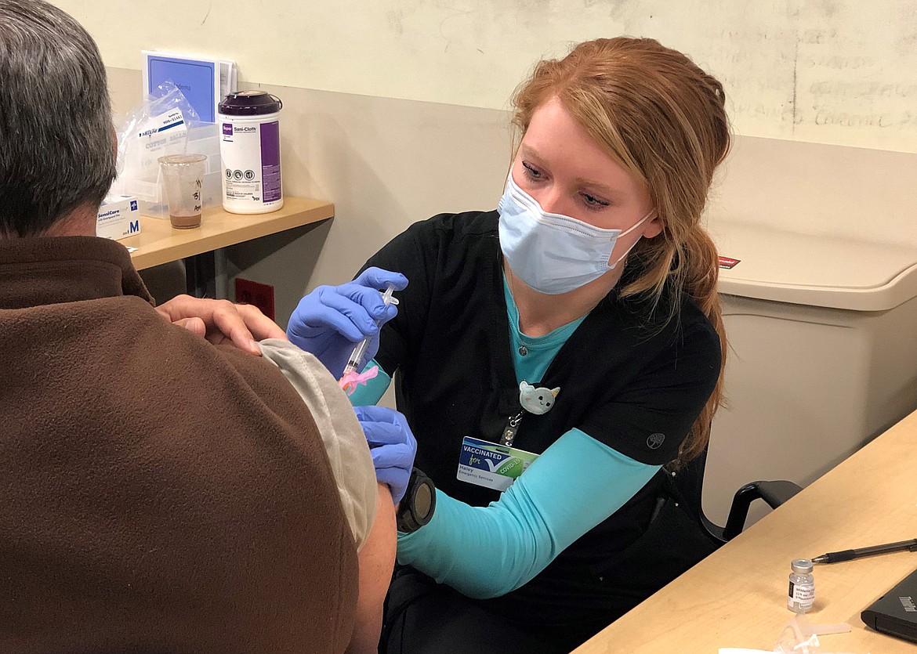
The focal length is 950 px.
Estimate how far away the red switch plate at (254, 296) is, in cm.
278.6
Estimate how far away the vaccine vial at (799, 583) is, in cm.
101.0
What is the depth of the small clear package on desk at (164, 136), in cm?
232.4
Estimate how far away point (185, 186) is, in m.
2.25
